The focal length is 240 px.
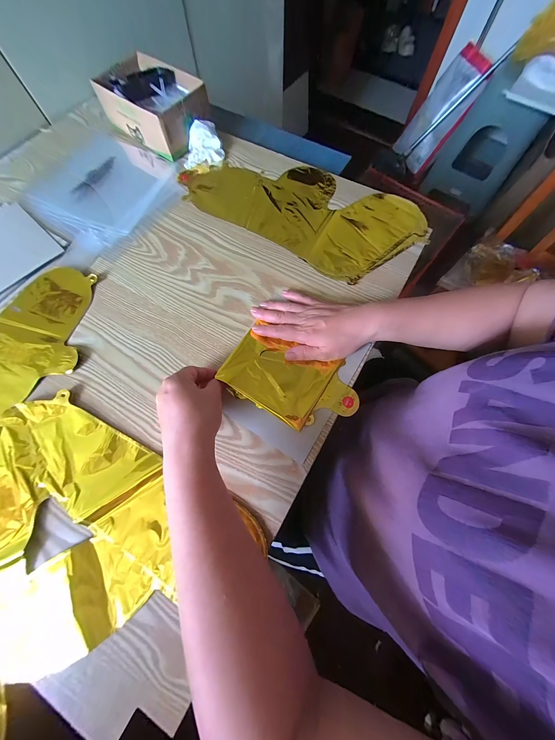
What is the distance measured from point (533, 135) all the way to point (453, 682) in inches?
83.25

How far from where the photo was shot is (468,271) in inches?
27.95

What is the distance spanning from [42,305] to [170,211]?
0.865ft

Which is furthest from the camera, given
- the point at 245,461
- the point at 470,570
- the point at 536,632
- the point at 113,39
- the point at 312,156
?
the point at 113,39

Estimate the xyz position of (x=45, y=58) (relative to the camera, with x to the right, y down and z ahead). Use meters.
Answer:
(-0.676, -0.907, 0.714)

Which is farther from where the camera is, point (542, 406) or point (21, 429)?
point (21, 429)

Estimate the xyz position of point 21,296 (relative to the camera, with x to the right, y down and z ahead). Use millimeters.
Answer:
(-402, -115, 385)

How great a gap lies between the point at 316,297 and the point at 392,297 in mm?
119

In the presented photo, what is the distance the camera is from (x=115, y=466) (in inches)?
11.99

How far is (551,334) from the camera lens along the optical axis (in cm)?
23.4

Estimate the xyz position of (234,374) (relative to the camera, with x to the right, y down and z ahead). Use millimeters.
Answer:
(-56, 6, 322)

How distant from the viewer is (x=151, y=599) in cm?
26.3

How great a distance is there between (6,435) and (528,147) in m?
2.29

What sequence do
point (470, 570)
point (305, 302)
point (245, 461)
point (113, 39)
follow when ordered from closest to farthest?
point (470, 570)
point (245, 461)
point (305, 302)
point (113, 39)

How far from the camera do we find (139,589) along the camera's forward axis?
0.27m

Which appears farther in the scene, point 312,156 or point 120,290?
point 312,156

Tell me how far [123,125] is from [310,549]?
88.0cm

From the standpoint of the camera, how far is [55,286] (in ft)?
1.28

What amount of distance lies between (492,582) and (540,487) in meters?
0.06

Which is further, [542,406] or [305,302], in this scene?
[305,302]

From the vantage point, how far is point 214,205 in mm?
447

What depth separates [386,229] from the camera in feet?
1.39

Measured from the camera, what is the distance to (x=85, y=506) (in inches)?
11.38
